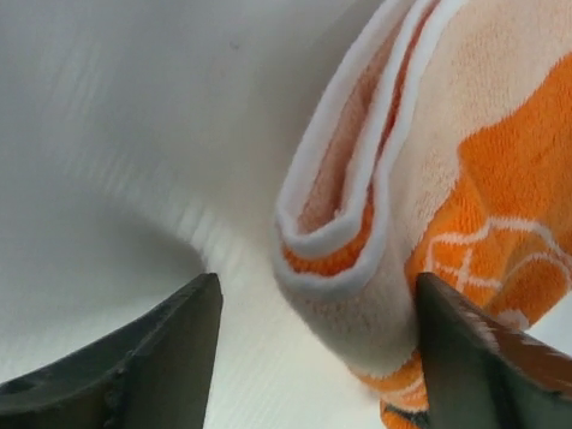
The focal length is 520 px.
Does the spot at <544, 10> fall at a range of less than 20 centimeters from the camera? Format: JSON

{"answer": true}

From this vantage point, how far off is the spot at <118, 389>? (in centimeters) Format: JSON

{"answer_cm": 7.5}

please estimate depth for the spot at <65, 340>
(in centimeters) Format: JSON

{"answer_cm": 13.8}

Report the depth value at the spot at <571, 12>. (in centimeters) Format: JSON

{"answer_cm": 15.1}

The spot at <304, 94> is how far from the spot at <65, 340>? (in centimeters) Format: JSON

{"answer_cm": 9.0}

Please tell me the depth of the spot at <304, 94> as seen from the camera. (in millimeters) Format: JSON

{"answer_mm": 140}

